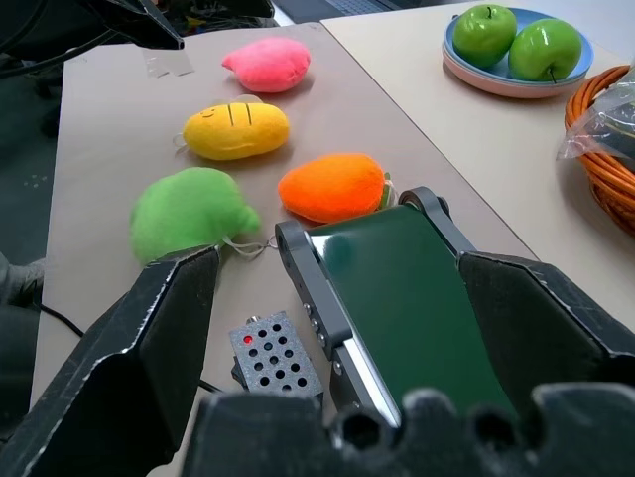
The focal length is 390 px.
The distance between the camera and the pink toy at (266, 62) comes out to 45.5 centimeters.
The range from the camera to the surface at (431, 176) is 38.8 centimeters.
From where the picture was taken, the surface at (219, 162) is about 39.1 centimeters away.
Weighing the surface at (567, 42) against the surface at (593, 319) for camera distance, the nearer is the surface at (593, 319).
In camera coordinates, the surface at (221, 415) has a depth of 4.7 centimeters.
